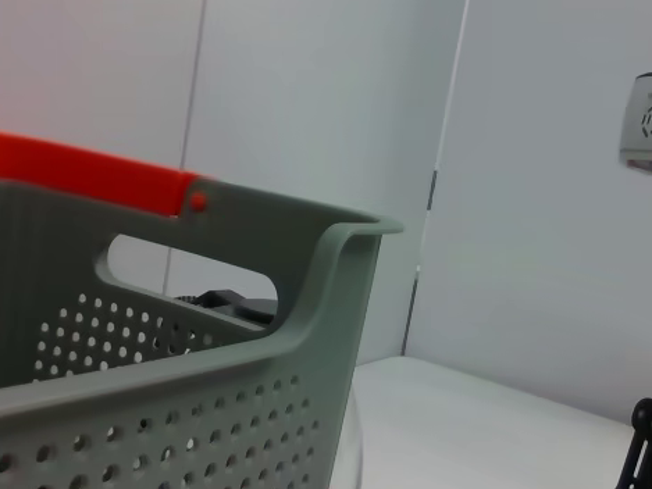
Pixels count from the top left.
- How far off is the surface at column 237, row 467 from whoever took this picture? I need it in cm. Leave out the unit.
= 26.3
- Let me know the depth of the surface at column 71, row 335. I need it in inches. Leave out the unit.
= 17.3
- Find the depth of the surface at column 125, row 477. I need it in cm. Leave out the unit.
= 21.9
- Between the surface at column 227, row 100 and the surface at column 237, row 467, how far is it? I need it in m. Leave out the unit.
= 0.395
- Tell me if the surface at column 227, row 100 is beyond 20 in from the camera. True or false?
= true
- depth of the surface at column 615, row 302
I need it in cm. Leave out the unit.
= 83.6
